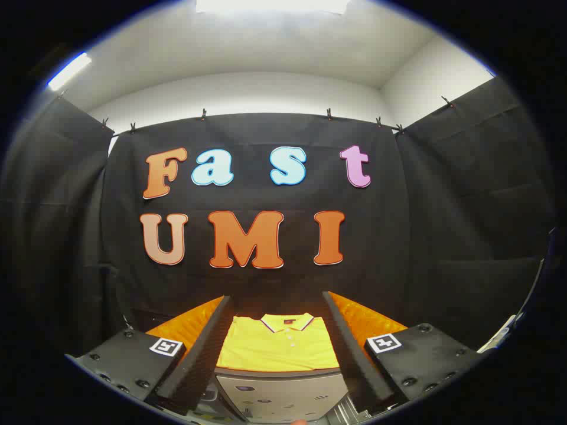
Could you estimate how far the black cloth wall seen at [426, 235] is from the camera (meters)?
0.925 m
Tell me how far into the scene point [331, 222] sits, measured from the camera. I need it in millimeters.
960 mm
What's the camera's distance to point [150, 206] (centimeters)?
87.3 cm
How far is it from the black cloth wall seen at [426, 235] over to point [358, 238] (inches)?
19.1 in
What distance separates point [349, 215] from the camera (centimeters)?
98.0 cm
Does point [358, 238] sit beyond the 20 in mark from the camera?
yes
